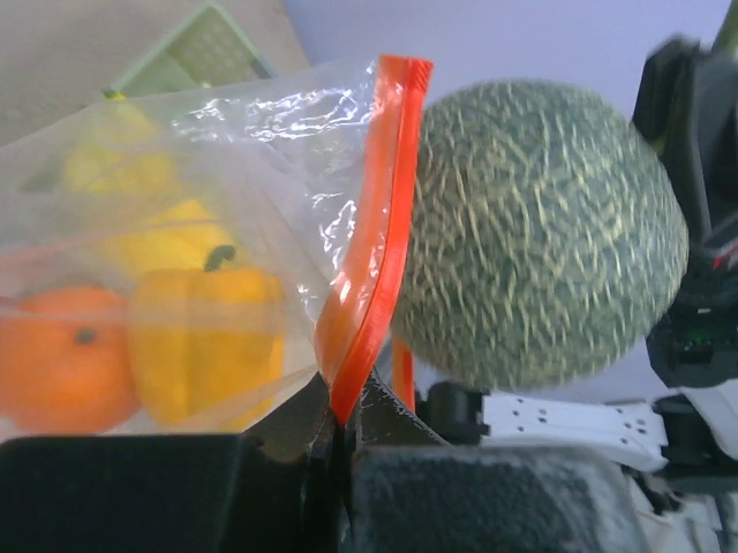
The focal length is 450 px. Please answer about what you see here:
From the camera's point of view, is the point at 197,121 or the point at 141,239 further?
the point at 197,121

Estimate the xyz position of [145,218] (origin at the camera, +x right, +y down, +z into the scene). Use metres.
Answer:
(-0.146, -0.040, 0.284)

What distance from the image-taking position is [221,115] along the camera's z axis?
304mm

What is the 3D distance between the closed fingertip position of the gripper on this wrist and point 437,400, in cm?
42.1

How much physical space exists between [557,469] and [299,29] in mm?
805

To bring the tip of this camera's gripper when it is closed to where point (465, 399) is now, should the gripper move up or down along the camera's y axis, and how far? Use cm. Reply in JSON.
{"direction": "down", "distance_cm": 11.6}

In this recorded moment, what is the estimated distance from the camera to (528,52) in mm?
599

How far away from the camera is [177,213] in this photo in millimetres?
285

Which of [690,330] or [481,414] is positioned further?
[481,414]

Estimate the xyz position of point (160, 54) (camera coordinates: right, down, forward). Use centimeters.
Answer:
(-18.2, -19.2, 37.6)

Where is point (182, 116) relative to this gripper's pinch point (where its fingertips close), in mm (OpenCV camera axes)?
(-123, -136, 155)

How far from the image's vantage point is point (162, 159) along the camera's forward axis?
293 millimetres

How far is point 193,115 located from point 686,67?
28.0 centimetres

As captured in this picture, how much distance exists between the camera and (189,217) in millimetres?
285

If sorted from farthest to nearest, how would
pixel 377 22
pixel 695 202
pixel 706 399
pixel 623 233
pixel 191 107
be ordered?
pixel 377 22 > pixel 706 399 > pixel 191 107 > pixel 695 202 > pixel 623 233

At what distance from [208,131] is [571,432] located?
46.0cm

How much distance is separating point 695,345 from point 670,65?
0.728 ft

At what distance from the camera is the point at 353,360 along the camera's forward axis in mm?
93

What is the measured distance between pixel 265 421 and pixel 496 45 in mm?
658

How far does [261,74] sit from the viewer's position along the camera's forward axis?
0.461 meters

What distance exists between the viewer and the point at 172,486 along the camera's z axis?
0.031 m

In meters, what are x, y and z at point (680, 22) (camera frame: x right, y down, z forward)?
(0.363, -0.306, 0.526)

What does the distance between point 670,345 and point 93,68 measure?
0.517 m

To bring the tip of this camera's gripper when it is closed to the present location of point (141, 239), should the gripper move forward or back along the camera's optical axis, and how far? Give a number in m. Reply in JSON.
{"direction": "forward", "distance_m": 0.131}

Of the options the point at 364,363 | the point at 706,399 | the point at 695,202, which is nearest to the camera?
the point at 364,363

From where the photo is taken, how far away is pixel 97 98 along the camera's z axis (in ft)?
1.285

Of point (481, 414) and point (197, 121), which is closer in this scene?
point (197, 121)
